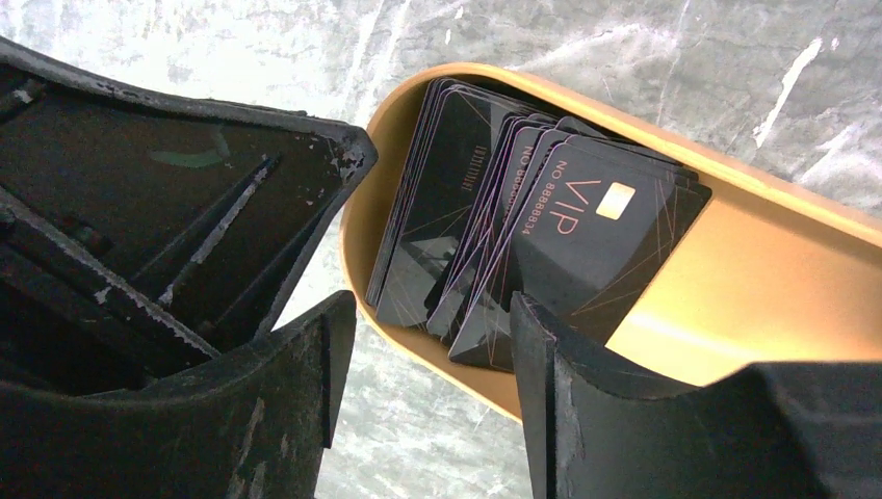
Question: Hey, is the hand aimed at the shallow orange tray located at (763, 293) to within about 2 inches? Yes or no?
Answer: No.

